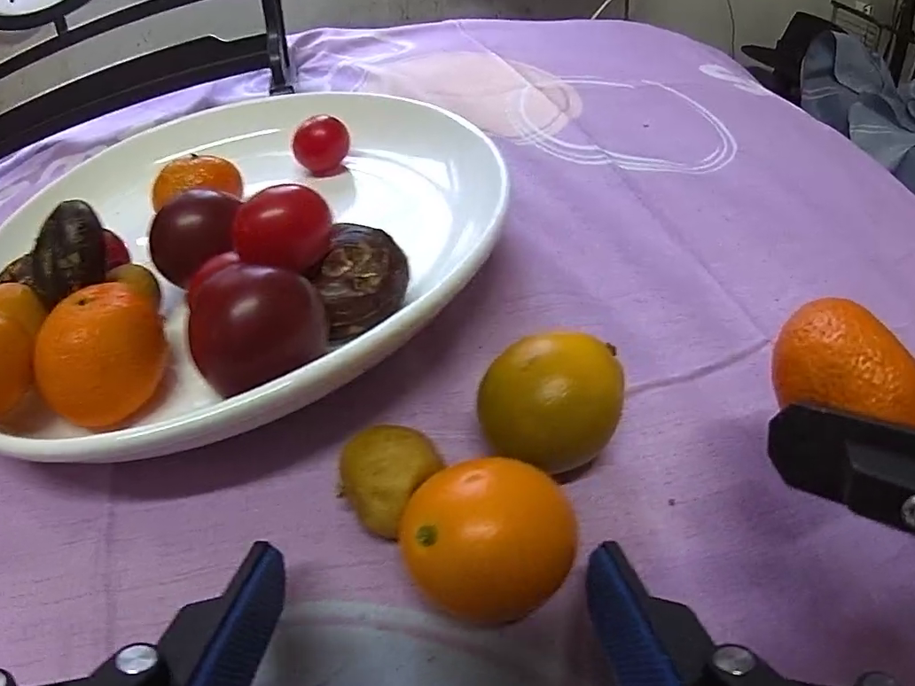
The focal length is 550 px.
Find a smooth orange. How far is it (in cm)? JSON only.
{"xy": [488, 537], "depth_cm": 10.5}
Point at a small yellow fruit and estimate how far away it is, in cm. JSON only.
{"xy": [552, 393], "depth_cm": 13.0}
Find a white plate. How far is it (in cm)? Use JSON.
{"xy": [424, 177], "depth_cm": 23.6}
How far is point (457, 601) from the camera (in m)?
0.108
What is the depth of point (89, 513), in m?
0.142
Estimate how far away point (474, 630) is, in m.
0.123
